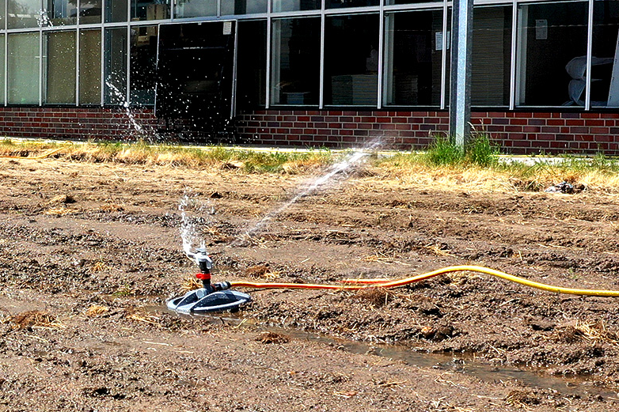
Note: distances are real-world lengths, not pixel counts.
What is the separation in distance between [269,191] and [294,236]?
469cm

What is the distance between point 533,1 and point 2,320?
17813 mm

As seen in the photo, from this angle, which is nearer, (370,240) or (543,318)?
(543,318)

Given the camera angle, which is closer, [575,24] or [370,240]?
[370,240]

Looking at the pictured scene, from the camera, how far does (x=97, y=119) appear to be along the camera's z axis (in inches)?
1386

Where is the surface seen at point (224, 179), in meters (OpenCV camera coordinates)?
(-0.96, -0.29, 20.46)

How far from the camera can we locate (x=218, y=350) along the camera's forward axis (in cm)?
843

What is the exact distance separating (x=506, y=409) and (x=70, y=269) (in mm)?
5522

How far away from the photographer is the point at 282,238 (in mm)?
13377

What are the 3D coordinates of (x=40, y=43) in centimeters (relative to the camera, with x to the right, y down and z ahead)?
(-544, -328, 3691)

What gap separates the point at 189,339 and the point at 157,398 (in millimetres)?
1911

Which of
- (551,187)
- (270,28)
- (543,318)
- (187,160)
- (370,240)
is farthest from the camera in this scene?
(270,28)

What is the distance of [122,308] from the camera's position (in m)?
10.1

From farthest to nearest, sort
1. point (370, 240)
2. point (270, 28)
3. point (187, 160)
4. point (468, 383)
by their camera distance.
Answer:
point (270, 28)
point (187, 160)
point (370, 240)
point (468, 383)

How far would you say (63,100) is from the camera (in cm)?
3657

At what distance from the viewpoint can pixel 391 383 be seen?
7.52m

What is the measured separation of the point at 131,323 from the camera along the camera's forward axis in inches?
371

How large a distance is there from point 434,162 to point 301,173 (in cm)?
161

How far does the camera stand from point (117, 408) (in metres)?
6.74

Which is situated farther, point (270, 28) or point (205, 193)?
point (270, 28)

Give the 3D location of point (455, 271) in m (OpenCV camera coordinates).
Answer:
(0.86, 0.39, 10.76)

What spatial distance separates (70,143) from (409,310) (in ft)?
70.2

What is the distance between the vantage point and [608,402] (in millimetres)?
7168
